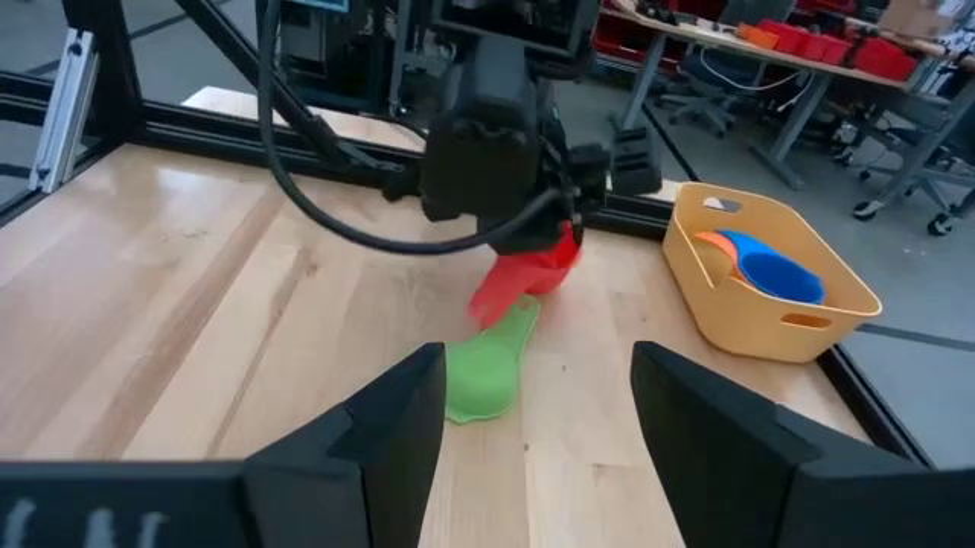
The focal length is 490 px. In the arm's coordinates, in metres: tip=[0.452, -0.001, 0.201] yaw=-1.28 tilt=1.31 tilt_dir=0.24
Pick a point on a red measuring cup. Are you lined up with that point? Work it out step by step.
Red measuring cup: pixel (521, 277)
Spot straight below the gripper: below the picture
Gap right in the picture ~ 0.041 m
Gap up in the picture ~ 0.234 m
Picture right, in the arm's axes = (cos(yaw), sin(yaw)) = (cos(-1.28), sin(-1.28)) = (0.287, -0.958)
Picture up, in the arm's axes = (-sin(yaw), cos(yaw)) = (0.958, 0.287)
Move = gap right * picture right + gap up * picture up = 0.041 * (0.287, -0.958) + 0.234 * (0.958, 0.287) = (0.236, 0.028) m
Goal = tip + move = (0.452, -0.001) + (0.236, 0.028) = (0.688, 0.027) m
Distance to move = sqrt(0.236**2 + 0.028**2) = 0.238 m
Lined up (within 0.02 m)? 0.238 >= 0.02, so no
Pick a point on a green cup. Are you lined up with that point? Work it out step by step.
Green cup: pixel (485, 375)
Spot straight below the gripper: below the picture
Gap right in the picture ~ 0.018 m
Gap up in the picture ~ 0.155 m
Picture right, in the arm's axes = (cos(yaw), sin(yaw)) = (cos(-1.28), sin(-1.28)) = (0.287, -0.958)
Picture up, in the arm's axes = (-sin(yaw), cos(yaw)) = (0.958, 0.287)
Move = gap right * picture right + gap up * picture up = 0.018 * (0.287, -0.958) + 0.155 * (0.958, 0.287) = (0.154, 0.027) m
Goal = tip + move = (0.452, -0.001) + (0.154, 0.027) = (0.606, 0.026) m
Distance to move = sqrt(0.154**2 + 0.027**2) = 0.156 m
Lined up (within 0.02 m)? 0.156 >= 0.02, so no
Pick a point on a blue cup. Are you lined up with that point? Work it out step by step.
Blue cup: pixel (776, 274)
Spot straight below the gripper: below the picture
Gap right in the picture ~ 0.295 m
Gap up in the picture ~ 0.308 m
Picture right, in the arm's axes = (cos(yaw), sin(yaw)) = (cos(-1.28), sin(-1.28)) = (0.287, -0.958)
Picture up, in the arm's axes = (-sin(yaw), cos(yaw)) = (0.958, 0.287)
Move = gap right * picture right + gap up * picture up = 0.295 * (0.287, -0.958) + 0.308 * (0.958, 0.287) = (0.380, -0.194) m
Goal = tip + move = (0.452, -0.001) + (0.380, -0.194) = (0.832, -0.195) m
Distance to move = sqrt(0.380**2 + (-0.194)**2) = 0.427 m
Lined up (within 0.02 m)? 0.427 >= 0.02, so no
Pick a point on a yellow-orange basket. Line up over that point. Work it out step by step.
Yellow-orange basket: pixel (716, 311)
Spot straight below the gripper: below the picture
Gap right in the picture ~ 0.226 m
Gap up in the picture ~ 0.262 m
Picture right, in the arm's axes = (cos(yaw), sin(yaw)) = (cos(-1.28), sin(-1.28)) = (0.287, -0.958)
Picture up, in the arm's axes = (-sin(yaw), cos(yaw)) = (0.958, 0.287)
Move = gap right * picture right + gap up * picture up = 0.226 * (0.287, -0.958) + 0.262 * (0.958, 0.287) = (0.316, -0.141) m
Goal = tip + move = (0.452, -0.001) + (0.316, -0.141) = (0.768, -0.142) m
Distance to move = sqrt(0.316**2 + (-0.141)**2) = 0.346 m
Lined up before moving (within 0.02 m)? 0.346 >= 0.02, so no
